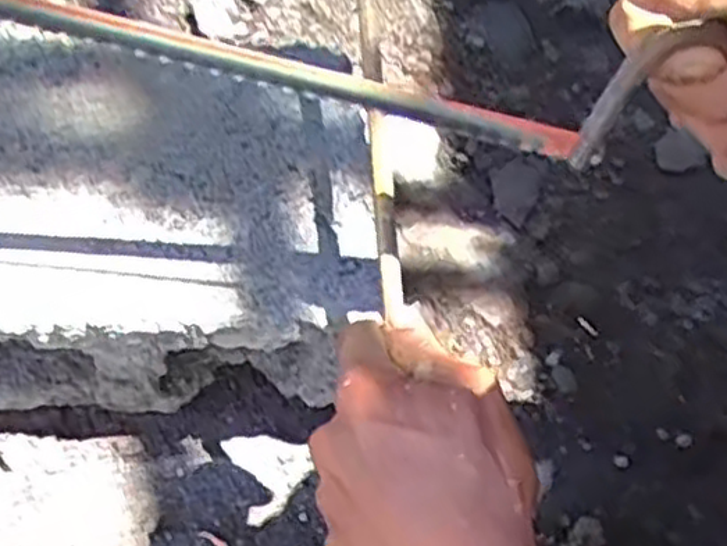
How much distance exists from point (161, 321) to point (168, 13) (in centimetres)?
35.9

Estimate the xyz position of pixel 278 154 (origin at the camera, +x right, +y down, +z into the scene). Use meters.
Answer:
(-0.045, -0.062, 0.498)

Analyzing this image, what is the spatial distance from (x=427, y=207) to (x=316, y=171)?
0.19 meters

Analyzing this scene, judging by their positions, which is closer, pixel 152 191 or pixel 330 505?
pixel 330 505

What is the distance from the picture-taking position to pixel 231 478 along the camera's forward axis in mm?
525

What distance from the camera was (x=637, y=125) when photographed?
30.16 inches

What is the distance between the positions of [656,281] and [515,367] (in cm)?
14.2

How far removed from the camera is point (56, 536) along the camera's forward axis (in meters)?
0.49

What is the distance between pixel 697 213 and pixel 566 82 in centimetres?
14.2

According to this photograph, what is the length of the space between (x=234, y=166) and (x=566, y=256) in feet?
0.91

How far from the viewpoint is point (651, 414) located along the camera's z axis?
621mm

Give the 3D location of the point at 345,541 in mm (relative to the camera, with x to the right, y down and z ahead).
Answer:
(-7, 103, 361)

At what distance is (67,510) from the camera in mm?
497

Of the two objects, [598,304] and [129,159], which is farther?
[598,304]

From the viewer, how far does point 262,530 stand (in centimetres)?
51.1

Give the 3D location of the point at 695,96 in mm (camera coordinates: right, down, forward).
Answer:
(125, -67, 375)

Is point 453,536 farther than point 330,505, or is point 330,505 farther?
point 330,505

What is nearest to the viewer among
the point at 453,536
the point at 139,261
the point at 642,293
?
the point at 453,536

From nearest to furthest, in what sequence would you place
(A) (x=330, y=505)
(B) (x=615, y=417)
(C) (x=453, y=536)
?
(C) (x=453, y=536)
(A) (x=330, y=505)
(B) (x=615, y=417)

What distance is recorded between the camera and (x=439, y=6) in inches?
29.77

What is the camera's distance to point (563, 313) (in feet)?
2.10

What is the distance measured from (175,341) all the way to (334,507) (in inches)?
5.16

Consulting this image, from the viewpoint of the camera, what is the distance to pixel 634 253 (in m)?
0.69
